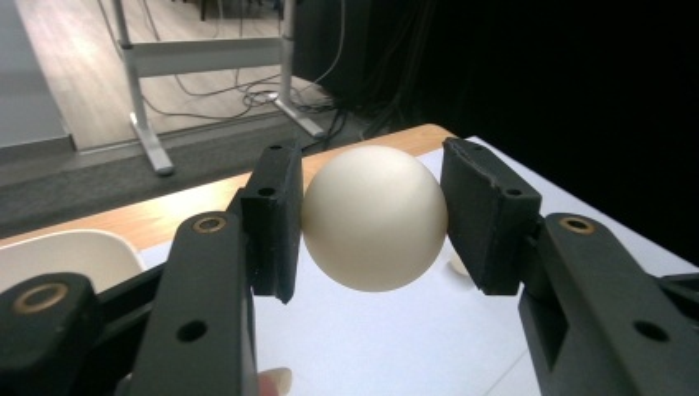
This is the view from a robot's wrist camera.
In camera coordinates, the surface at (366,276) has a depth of 10 cm.
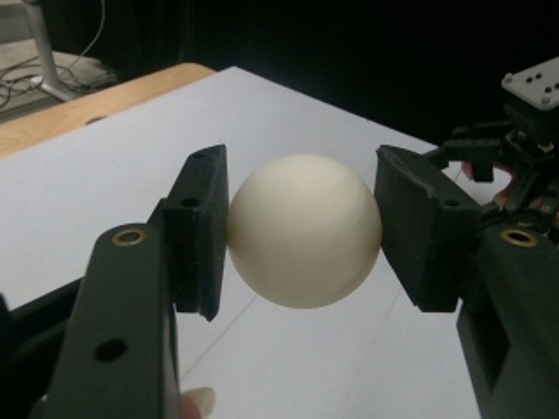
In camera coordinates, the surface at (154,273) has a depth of 7 cm.
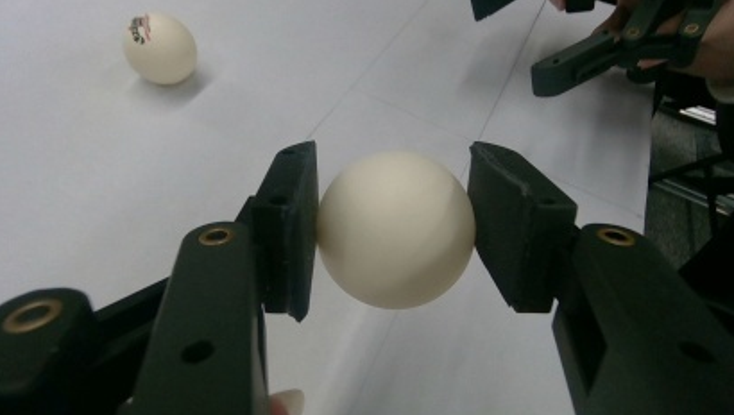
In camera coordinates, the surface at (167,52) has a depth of 22 cm.
